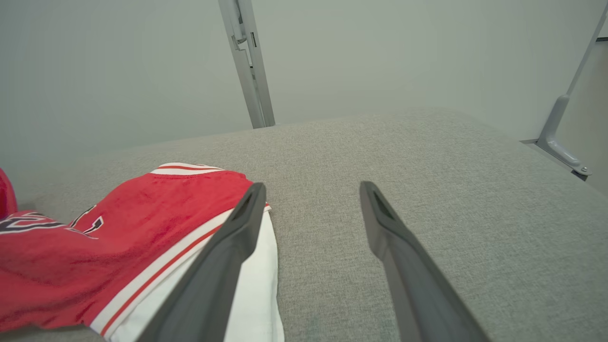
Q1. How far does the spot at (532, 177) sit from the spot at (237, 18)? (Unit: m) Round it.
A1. 0.67 meters.

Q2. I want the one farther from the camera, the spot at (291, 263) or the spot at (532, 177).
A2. The spot at (532, 177).

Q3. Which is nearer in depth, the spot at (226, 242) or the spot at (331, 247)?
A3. The spot at (226, 242).

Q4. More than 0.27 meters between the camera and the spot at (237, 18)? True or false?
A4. True.

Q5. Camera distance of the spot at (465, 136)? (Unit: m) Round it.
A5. 0.34 meters.

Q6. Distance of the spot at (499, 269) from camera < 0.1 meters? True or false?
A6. False.

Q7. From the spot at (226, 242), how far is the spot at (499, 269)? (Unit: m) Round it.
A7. 0.21 meters.

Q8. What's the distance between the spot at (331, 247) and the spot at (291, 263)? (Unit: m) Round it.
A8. 0.04 meters.

